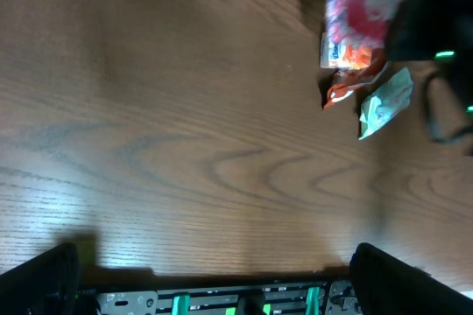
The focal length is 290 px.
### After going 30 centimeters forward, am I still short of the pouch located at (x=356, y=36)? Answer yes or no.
Yes

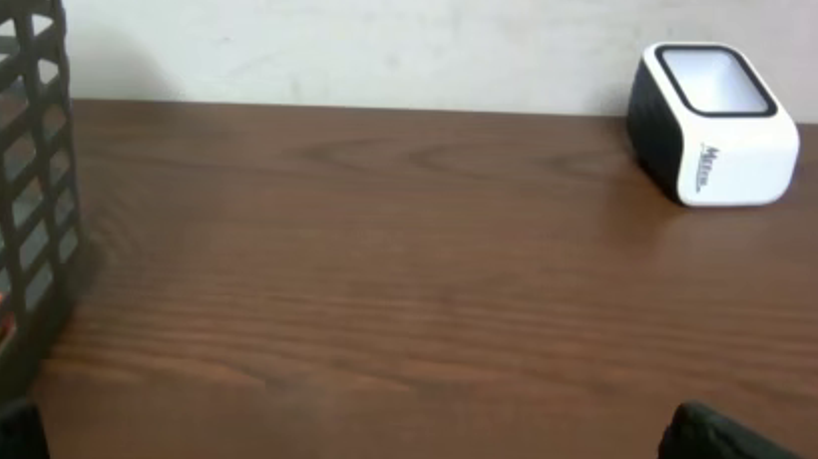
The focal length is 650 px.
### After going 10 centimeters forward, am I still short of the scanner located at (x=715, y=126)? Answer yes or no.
Yes

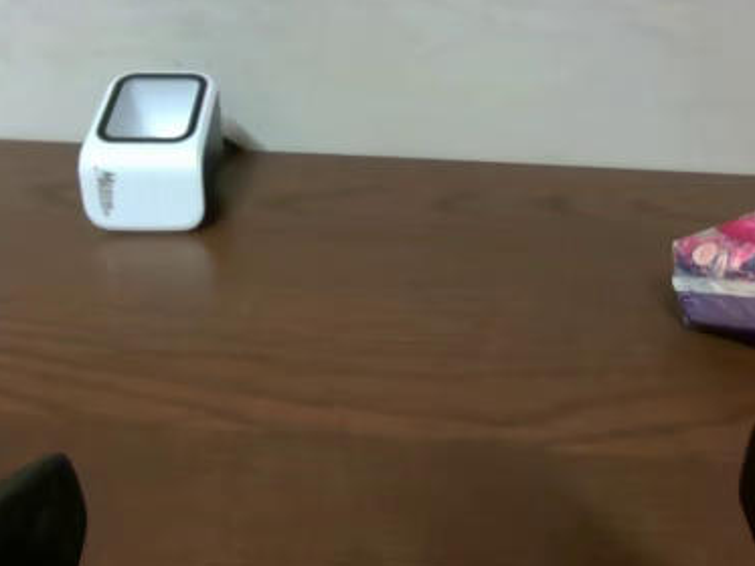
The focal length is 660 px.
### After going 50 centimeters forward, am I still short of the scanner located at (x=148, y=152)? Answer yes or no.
No

